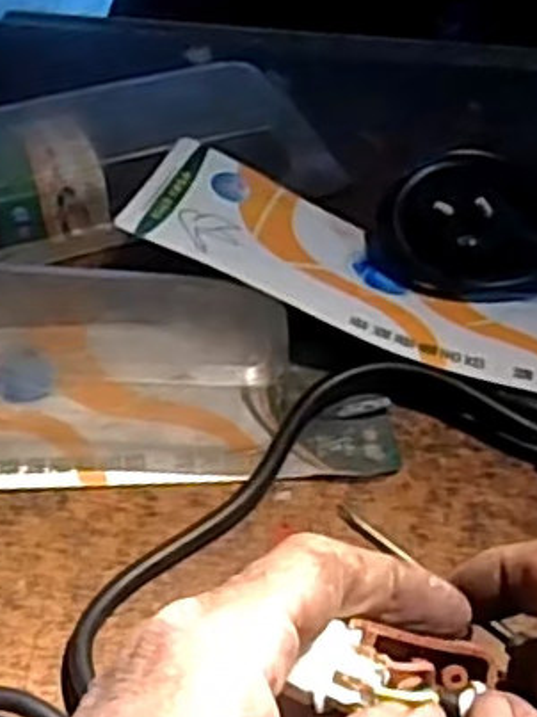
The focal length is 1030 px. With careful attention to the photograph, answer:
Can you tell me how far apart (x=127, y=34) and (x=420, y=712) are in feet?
1.567

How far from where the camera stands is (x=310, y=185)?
505 mm

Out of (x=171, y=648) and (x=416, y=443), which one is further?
(x=416, y=443)

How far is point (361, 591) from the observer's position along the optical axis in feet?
0.836

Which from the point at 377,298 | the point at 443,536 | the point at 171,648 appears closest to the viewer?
the point at 171,648

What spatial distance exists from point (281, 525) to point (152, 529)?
46mm

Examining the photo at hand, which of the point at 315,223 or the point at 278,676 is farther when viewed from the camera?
the point at 315,223

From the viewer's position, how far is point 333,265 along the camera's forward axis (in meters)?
0.444

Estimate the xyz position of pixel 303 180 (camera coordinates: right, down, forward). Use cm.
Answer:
(1.5, -8.3, 50.6)

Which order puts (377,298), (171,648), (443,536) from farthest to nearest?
(377,298) > (443,536) > (171,648)

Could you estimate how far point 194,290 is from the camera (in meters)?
0.401

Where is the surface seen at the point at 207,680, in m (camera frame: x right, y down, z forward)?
(-0.013, 0.069, 0.213)

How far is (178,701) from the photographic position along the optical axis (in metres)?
0.210

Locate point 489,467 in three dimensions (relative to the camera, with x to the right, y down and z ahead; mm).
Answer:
(82, 41, 392)

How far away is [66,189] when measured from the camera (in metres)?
0.457

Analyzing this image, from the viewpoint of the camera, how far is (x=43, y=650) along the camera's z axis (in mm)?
323

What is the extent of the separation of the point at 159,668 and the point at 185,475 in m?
0.162

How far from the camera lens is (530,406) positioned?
39.2 centimetres

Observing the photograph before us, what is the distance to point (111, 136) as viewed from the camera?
47.4 cm

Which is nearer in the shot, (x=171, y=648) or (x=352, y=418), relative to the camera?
(x=171, y=648)

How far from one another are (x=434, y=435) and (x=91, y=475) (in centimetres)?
13.2

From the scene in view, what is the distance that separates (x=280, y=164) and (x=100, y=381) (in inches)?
6.31

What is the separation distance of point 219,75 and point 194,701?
35.2cm
